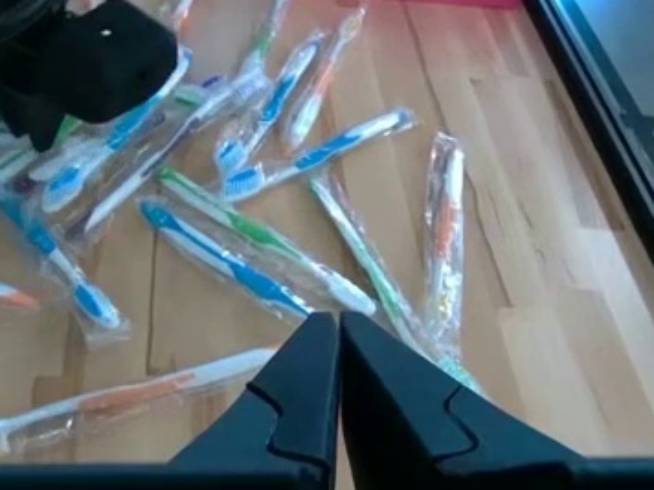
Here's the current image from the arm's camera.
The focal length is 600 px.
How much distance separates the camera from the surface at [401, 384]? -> Approximately 7.7 centimeters
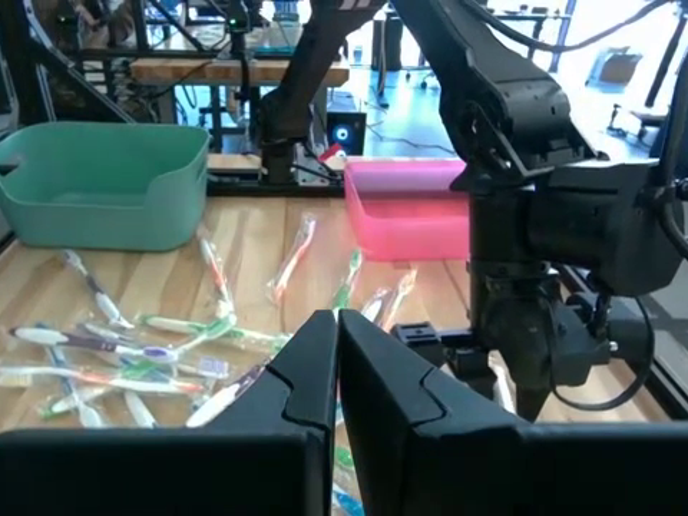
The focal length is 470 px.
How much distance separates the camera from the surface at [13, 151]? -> Approximately 59.3 centimeters
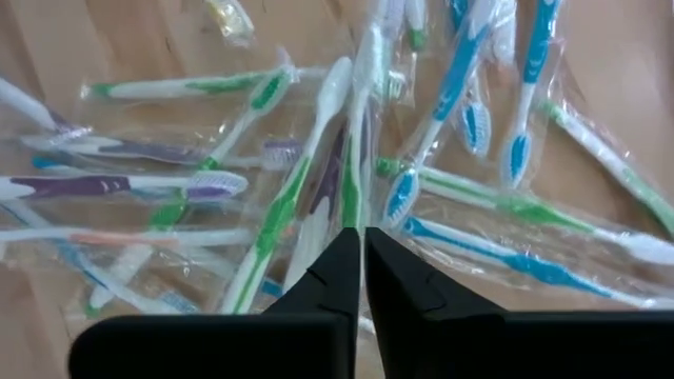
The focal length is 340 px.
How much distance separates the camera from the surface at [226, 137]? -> Approximately 20.4 centimeters
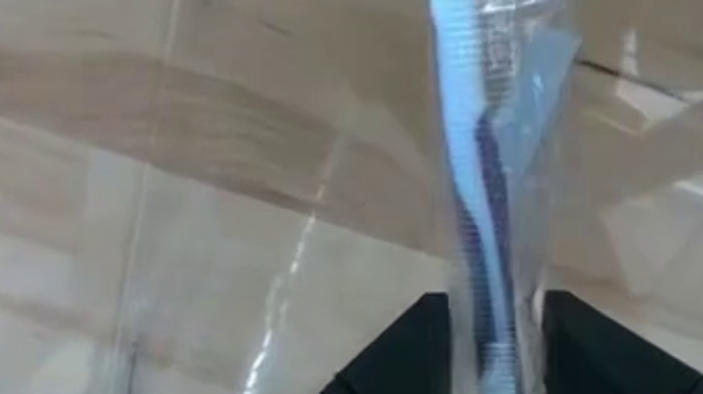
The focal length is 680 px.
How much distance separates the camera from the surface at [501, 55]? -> Approximately 10.3 centimeters
